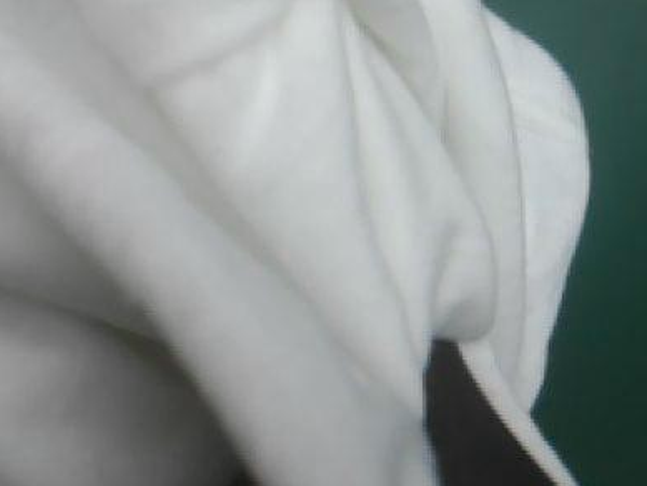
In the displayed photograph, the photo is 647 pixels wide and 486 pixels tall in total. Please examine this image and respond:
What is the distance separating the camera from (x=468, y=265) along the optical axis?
123 millimetres

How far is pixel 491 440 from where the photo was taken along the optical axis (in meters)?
0.09

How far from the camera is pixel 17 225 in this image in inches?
3.90

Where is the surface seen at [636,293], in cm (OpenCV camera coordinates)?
(6.6, 1.1, 17.0)

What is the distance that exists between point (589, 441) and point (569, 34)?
85mm

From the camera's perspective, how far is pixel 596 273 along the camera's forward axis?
0.551 feet

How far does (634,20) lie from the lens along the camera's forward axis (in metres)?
0.17

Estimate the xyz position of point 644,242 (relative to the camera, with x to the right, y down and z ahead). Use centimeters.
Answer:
(6.8, 0.0, 17.0)

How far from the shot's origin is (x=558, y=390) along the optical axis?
0.17 m

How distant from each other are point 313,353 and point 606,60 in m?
0.10

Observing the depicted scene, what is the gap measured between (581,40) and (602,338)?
0.204 ft

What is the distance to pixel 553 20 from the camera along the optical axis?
6.38 inches

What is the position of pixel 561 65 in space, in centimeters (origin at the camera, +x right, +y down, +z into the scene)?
(4.8, -3.6, 16.3)

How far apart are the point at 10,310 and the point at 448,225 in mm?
60

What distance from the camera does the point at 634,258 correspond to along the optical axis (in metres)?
0.17

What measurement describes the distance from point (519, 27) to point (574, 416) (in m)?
0.08

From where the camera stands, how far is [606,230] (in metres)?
0.17
